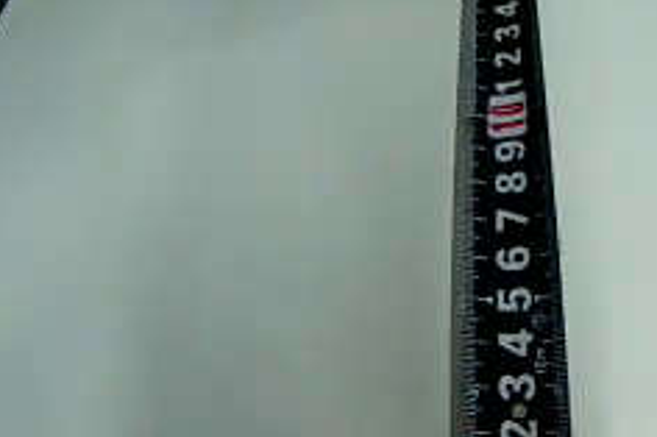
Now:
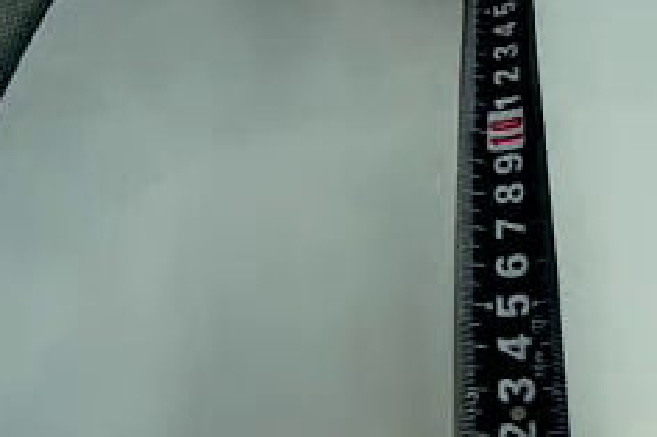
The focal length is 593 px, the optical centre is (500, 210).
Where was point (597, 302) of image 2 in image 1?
[586, 182]
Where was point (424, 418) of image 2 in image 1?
[420, 285]
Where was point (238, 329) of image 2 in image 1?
[240, 205]
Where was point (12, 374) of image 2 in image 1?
[4, 264]
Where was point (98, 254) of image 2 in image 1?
[101, 143]
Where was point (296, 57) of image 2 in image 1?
out of view
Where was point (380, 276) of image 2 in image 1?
[381, 154]
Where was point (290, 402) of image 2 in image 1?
[290, 271]
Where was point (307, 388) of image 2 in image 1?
[307, 257]
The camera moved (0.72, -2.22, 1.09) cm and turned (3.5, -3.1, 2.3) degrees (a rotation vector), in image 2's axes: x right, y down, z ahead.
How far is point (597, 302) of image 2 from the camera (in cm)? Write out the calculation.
Same point in image 1: (586, 182)
Lens distortion: small
With the camera's turn undone = (586, 182) rotated by (-3.5, 3.1, -2.3) degrees = (618, 214)
Parallax in y = 214 − 302 = -88 px
Pixels from centre = 214 − 210 = 4 px
Depth = (focal length × move down − pixels from centre × move ahead) ÷ parallax = (593 × (-2.22) − 4 × 1.09) ÷ (-88) = (-1316.46 − 4.36) ÷ (-88) = -1320.82 ÷ (-88) = 15.0 cm
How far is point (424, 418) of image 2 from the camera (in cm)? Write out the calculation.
Same point in image 1: (420, 285)
Lens distortion: too large to triangulate
Depth ≈ 13.9 cm
